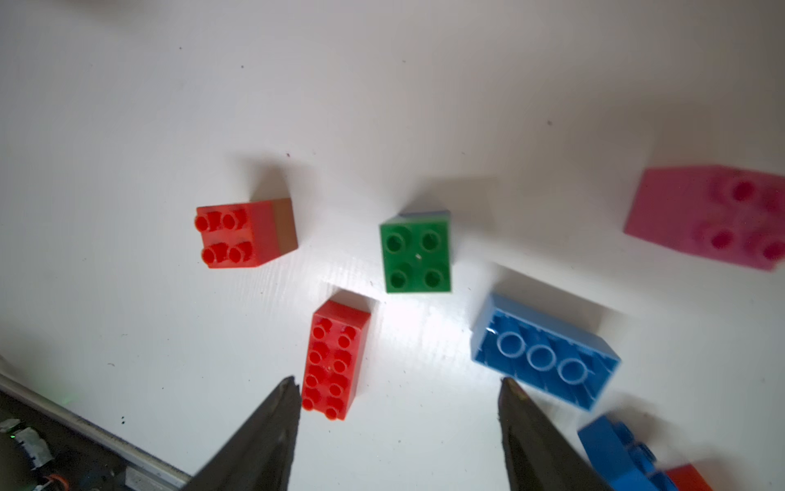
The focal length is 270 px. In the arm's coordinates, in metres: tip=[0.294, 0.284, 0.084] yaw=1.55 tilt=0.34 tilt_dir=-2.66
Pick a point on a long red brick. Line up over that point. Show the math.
Long red brick: pixel (335, 359)
Where the gripper would land: (418, 311)
Error right in the picture ≈ -0.046 m
Error up in the picture ≈ -0.024 m
Picture right, in the arm's axes = (cos(yaw), sin(yaw)) = (cos(1.55), sin(1.55)) = (0.021, 1.000)
Picture up, in the arm's axes = (-sin(yaw), cos(yaw)) = (-1.000, 0.021)
Move = error right × picture right + error up × picture up = -0.046 × (0.021, 1.000) + (-0.024) × (-1.000, 0.021) = (0.023, -0.047) m
Target = tip + move = (0.294, 0.284) + (0.023, -0.047) = (0.317, 0.237) m
Distance to move = √(0.023² + (-0.047)²) = 0.052 m
Lined up already (within 0.02 m)? 0.052 ≥ 0.02, so no
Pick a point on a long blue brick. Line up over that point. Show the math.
Long blue brick: pixel (545, 351)
Where the gripper would land: (418, 311)
Error right in the picture ≈ 0.066 m
Error up in the picture ≈ -0.008 m
Picture right, in the arm's axes = (cos(yaw), sin(yaw)) = (cos(1.55), sin(1.55)) = (0.021, 1.000)
Picture up, in the arm's axes = (-sin(yaw), cos(yaw)) = (-1.000, 0.021)
Move = error right × picture right + error up × picture up = 0.066 × (0.021, 1.000) + (-0.008) × (-1.000, 0.021) = (0.009, 0.066) m
Target = tip + move = (0.294, 0.284) + (0.009, 0.066) = (0.303, 0.350) m
Distance to move = √(0.009² + 0.066²) = 0.067 m
Lined up already (within 0.02 m)? 0.067 ≥ 0.02, so no
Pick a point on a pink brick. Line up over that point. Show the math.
Pink brick: pixel (713, 217)
Where the gripper would land: (418, 311)
Error right in the picture ≈ 0.113 m
Error up in the picture ≈ 0.058 m
Picture right, in the arm's axes = (cos(yaw), sin(yaw)) = (cos(1.55), sin(1.55)) = (0.021, 1.000)
Picture up, in the arm's axes = (-sin(yaw), cos(yaw)) = (-1.000, 0.021)
Move = error right × picture right + error up × picture up = 0.113 × (0.021, 1.000) + 0.058 × (-1.000, 0.021) = (-0.056, 0.114) m
Target = tip + move = (0.294, 0.284) + (-0.056, 0.114) = (0.238, 0.398) m
Distance to move = √((-0.056)² + 0.114²) = 0.127 m
Lined up already (within 0.02 m)? 0.127 ≥ 0.02, so no
